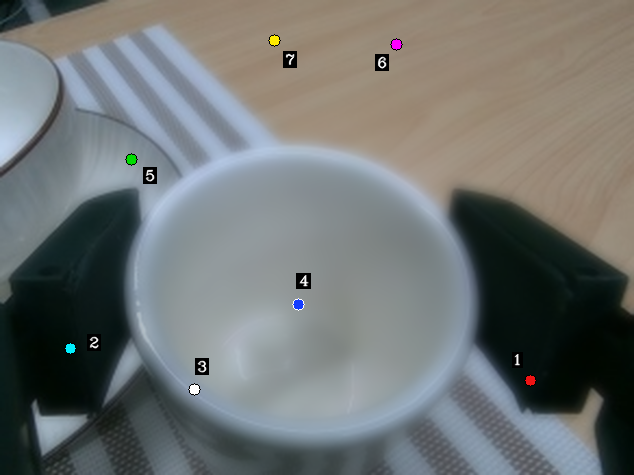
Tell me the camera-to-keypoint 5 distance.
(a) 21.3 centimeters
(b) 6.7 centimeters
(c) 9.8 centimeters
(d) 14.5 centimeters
(a) 21.3 centimeters

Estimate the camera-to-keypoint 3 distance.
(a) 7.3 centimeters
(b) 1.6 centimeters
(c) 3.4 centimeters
(a) 7.3 centimeters

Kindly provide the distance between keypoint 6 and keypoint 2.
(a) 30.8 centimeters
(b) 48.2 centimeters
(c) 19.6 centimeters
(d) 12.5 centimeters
(a) 30.8 centimeters

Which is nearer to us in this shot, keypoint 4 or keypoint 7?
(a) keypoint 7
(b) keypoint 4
(b) keypoint 4

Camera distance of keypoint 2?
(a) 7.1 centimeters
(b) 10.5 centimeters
(a) 7.1 centimeters

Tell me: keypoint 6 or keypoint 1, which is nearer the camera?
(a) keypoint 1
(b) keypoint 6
(a) keypoint 1

